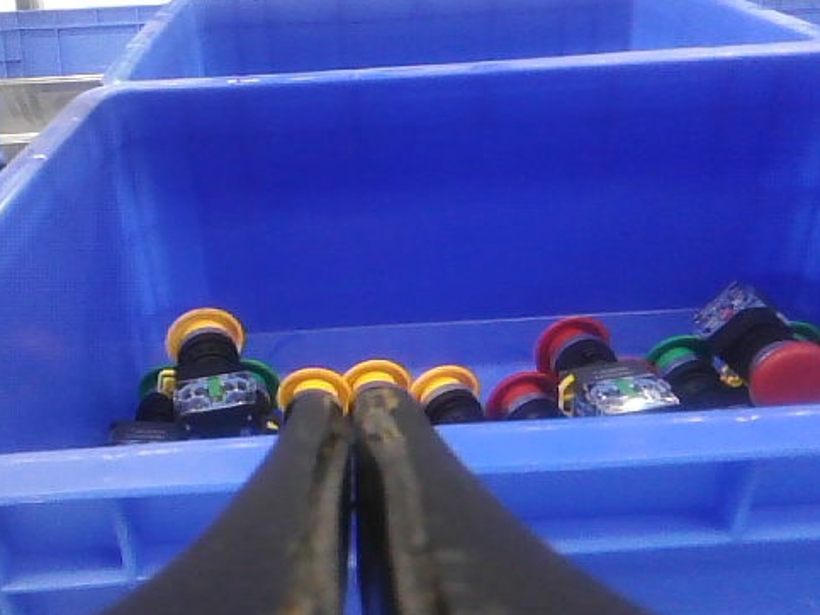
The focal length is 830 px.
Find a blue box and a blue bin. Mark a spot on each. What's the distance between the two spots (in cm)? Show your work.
Blue box: pixel (331, 29), depth ≈ 75.7 cm
Blue bin: pixel (413, 216), depth ≈ 48.2 cm
Offset in the image plane ≈ 19.0 cm
Depth offset = 75.7 - 48.2 = 27.5 cm
Distance = √(offset in the image plane² + depth offset²) = √(19.0² + 27.5²) = 33.4 cm
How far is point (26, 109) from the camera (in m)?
1.105
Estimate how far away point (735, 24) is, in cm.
56.8
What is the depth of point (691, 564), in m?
0.192
